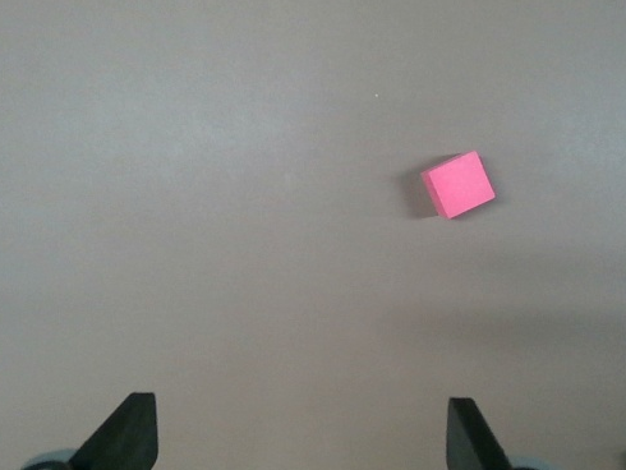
Guess how far the spot at pixel (248,32) is from the lens. In centimeters, please. Just the number.
61.9
Find the distance between the spot at pixel (575,244) and the camera. In centimeters, please. Just the number.
61.3
camera to the spot at pixel (460,252) distance pls
In centimeters, please. Just the number.
62.7
